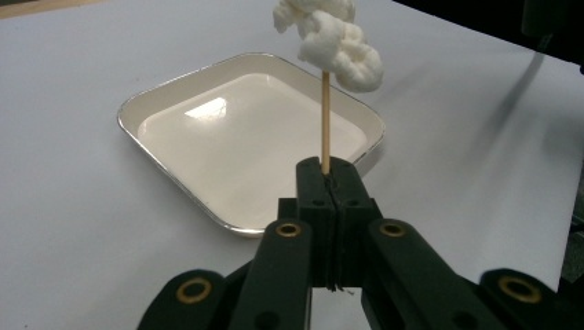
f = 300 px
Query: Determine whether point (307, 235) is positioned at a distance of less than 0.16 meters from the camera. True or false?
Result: True.
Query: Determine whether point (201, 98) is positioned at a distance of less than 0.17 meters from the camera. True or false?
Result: False.
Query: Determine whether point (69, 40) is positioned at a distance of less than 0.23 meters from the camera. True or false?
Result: False.
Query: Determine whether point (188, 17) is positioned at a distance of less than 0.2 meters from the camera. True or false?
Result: False.
